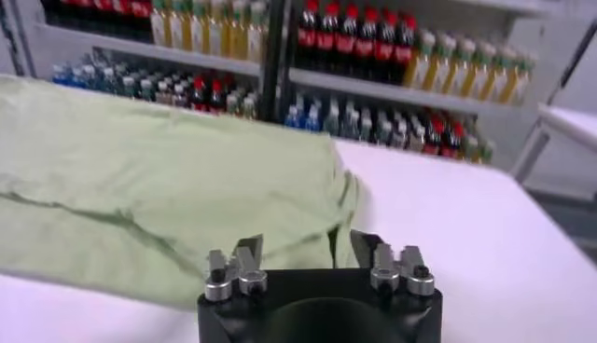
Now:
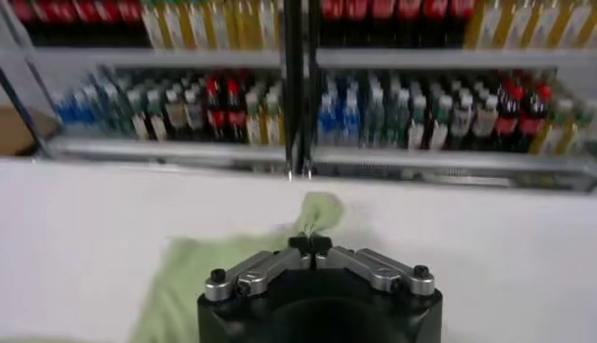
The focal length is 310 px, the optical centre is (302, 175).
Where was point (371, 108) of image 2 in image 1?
[329, 121]
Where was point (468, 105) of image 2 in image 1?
[403, 131]
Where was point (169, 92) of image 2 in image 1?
[160, 83]
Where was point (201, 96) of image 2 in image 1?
[188, 90]
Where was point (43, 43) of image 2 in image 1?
[55, 22]
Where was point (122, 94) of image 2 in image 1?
[118, 78]
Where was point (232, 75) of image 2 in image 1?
[217, 78]
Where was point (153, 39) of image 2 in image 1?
[156, 35]
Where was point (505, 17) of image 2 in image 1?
[432, 69]
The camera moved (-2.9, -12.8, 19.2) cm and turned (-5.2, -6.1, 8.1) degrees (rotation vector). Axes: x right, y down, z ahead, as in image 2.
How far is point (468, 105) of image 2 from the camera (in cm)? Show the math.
Same point in image 1: (403, 131)
Lens distortion: small
Corrected for the turn = (403, 131) rotated by (5.2, 6.1, -8.1) degrees = (433, 82)
Parallax in x = 433 − 468 = -35 px
Pixels from centre = 433 − 302 = 131 px
Depth = (focal length × move right − pixels from centre × move ahead) ÷ parallax = (310 × (-2.9) − 131 × 19.2) ÷ (-35) = (-899 − 2515.2) ÷ (-35) = -3414.2 ÷ (-35) = 97.5 cm
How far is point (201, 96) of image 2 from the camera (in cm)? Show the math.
Same point in image 1: (188, 90)
Lens distortion: small
Corrected for the turn = (188, 90) rotated by (5.2, 6.1, -8.1) degrees = (209, 77)
Parallax in y = 77 − 96 = -19 px
Pixels from centre = 77 − 175 = -98 px
Depth = (focal length × move down − pixels from centre × move ahead) ÷ parallax = (310 × (-12.8) − (-98) × 19.2) ÷ (-19) = (-3968 − (-1881.6)) ÷ (-19) = -2086.4 ÷ (-19) = 109.8 cm
